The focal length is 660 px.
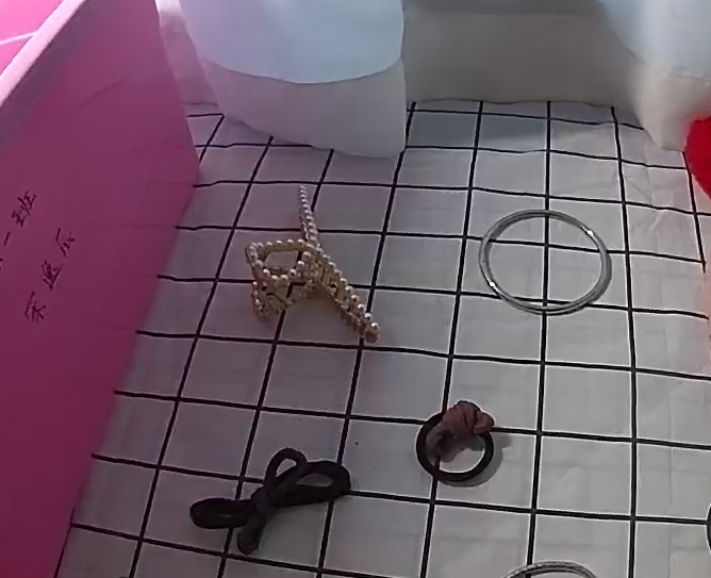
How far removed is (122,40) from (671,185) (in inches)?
13.09

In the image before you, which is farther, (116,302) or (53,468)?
(116,302)

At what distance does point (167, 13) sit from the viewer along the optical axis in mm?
437

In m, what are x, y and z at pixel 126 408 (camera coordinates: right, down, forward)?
(-0.129, 0.062, 0.345)

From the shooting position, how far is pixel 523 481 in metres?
0.290

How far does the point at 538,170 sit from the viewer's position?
0.402 meters

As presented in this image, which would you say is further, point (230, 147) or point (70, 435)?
point (230, 147)

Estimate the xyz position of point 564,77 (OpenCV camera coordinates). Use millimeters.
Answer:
(141, -153, 428)

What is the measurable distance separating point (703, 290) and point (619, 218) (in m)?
0.067

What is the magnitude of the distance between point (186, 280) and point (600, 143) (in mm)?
280

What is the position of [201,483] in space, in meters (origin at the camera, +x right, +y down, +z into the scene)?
(-0.079, 0.095, 0.313)

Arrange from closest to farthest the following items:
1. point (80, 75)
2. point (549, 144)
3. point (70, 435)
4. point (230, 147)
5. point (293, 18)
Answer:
point (80, 75)
point (70, 435)
point (293, 18)
point (549, 144)
point (230, 147)

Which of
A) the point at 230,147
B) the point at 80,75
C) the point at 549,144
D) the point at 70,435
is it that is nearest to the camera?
the point at 80,75

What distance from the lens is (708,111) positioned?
362 millimetres

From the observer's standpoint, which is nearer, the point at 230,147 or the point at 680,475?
the point at 680,475

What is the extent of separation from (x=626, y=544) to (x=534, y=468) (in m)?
0.057

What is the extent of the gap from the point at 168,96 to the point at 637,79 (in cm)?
29.1

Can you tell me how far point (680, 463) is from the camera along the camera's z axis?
0.280 metres

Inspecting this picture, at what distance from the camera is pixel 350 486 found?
298 millimetres

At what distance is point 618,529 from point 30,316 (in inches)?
11.05

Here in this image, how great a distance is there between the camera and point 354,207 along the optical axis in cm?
40.4

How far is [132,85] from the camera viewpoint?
0.322m

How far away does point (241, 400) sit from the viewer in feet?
1.107
